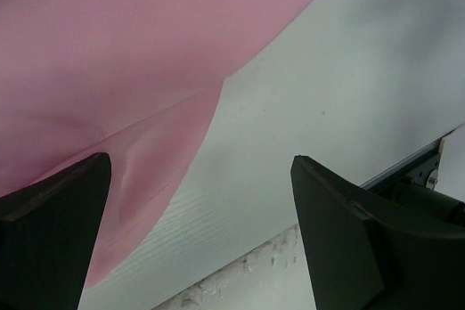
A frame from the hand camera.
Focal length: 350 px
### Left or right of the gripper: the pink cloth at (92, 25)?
Left.

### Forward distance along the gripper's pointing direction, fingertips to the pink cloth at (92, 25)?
4.9 cm.

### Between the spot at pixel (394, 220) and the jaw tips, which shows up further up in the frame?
The jaw tips.

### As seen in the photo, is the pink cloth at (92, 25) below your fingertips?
No.

